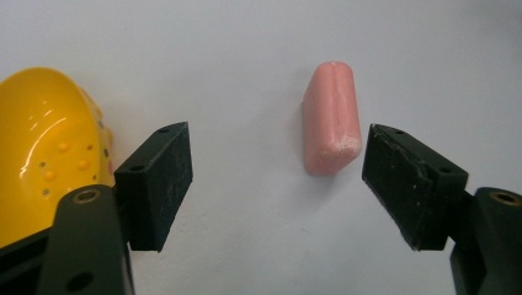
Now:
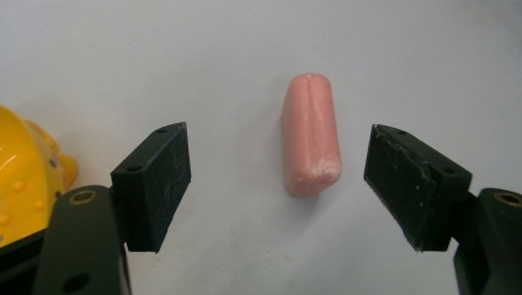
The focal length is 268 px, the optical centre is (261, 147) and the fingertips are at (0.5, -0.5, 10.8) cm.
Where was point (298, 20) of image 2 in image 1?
[319, 18]
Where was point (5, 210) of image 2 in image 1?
[51, 167]
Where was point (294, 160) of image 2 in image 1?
[318, 136]
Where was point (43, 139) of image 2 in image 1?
[92, 104]
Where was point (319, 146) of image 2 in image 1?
[342, 124]
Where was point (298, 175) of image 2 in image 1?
[322, 148]
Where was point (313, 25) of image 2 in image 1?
[333, 23]
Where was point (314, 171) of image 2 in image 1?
[338, 145]
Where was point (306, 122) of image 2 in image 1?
[331, 102]
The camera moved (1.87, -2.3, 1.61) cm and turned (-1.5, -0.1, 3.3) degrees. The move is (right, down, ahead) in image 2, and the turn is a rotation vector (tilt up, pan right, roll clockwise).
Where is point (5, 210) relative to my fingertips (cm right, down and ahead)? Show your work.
In image 1: (51, 167)
Lens distortion: small
Without the rotation = (51, 167) rotated by (1.5, 0.1, -3.3) degrees = (54, 172)
Disparity in x = 54 − 5 = 49 px
Pixels from centre = 54 − 261 = -207 px
Depth = (focal length × move right − pixels from centre × move ahead) ÷ disparity = (268 × 1.87 − (-207) × 1.61) ÷ 49 = (501.16 − (-333.27)) ÷ 49 = 834.43 ÷ 49 = 17.0 cm
Right of the camera ≈ -16.4 cm
Down from the camera ≈ 4.0 cm
From the fingertips = (right, down, depth) − fingertips = (-16.4, 4.0, 17.0) − (0.5, -0.5, 10.8) = (-16.9, 4.5, 6.2) cm
Would the fingertips close on that exact spot? no
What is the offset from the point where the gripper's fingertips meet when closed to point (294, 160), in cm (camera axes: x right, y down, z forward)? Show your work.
In image 1: (318, 136)
Lens distortion: small
Without the rotation = (318, 136) rotated by (1.5, 0.1, -3.3) degrees = (318, 126)
Disparity in y = 126 − 160 = -34 px
Pixels from centre = 126 − 147 = -21 px
Depth = (focal length × move down − pixels from centre × move ahead) ÷ disparity = (268 × (-2.3) − (-21) × 1.61) ÷ (-34) = (-616.4 − (-33.81)) ÷ (-34) = -582.59 ÷ (-34) = 17.1 cm
Right of the camera = (x − centre x) × depth ÷ focal length = (294 − 261) × 17.1 ÷ 268 = 2.1 cm
Down from the camera = (y − centre y) × depth ÷ focal length = (160 − 147) × 17.1 ÷ 268 = 0.8 cm
From the fingertips = (right, down, depth) − fingertips = (2.1, 0.8, 17.1) − (0.5, -0.5, 10.8) = (1.6, 1.3, 6.3) cm
Would the fingertips close on that exact spot? no
